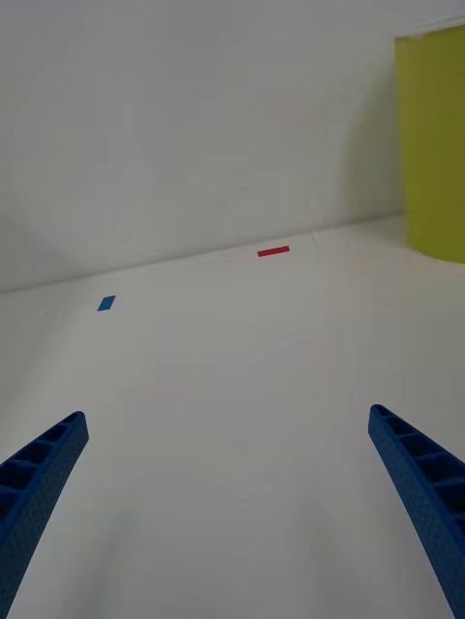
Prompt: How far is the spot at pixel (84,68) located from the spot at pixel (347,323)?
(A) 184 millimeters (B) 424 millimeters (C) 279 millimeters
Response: (B)

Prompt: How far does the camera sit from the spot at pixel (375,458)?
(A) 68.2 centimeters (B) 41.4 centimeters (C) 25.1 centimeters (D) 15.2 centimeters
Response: (C)

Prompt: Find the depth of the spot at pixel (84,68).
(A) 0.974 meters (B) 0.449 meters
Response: (B)

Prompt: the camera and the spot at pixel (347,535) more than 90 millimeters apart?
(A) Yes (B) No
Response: (A)

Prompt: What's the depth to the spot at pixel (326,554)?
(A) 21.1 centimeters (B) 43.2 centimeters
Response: (A)

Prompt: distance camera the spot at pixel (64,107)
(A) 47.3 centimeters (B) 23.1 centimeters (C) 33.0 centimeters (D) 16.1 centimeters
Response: (A)

